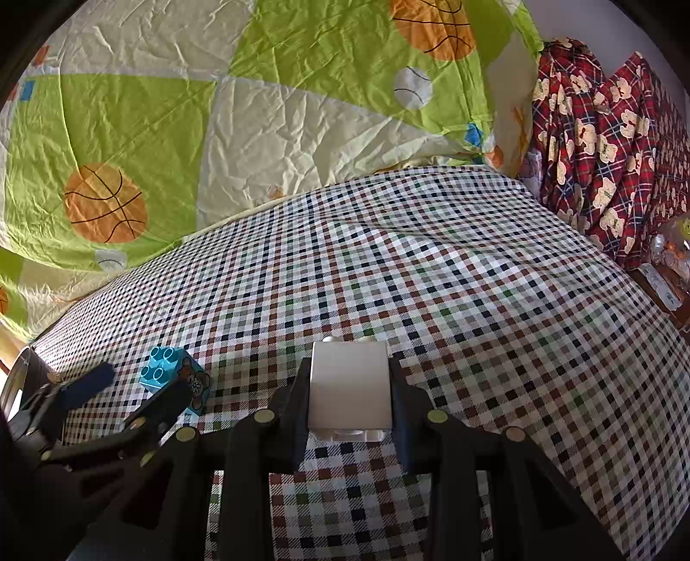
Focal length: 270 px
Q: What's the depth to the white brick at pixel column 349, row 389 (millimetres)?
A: 98mm from the camera.
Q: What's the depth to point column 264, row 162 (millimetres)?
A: 318mm from the camera.
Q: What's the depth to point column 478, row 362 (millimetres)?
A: 143mm from the camera.
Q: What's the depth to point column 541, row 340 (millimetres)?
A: 141mm from the camera.
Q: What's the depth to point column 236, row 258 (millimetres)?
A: 283mm from the camera.
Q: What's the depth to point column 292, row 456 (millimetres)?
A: 65mm from the camera.
